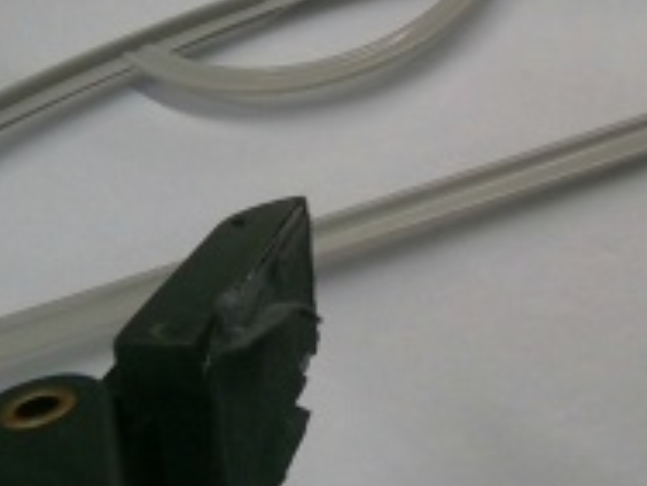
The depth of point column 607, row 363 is 16 centimeters.
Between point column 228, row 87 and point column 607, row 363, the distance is 13 centimeters.
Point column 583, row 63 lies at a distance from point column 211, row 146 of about 11 centimeters.
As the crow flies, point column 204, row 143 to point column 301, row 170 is 3 centimeters.
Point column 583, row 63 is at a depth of 21 centimeters.
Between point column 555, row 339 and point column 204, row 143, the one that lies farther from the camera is point column 204, row 143.
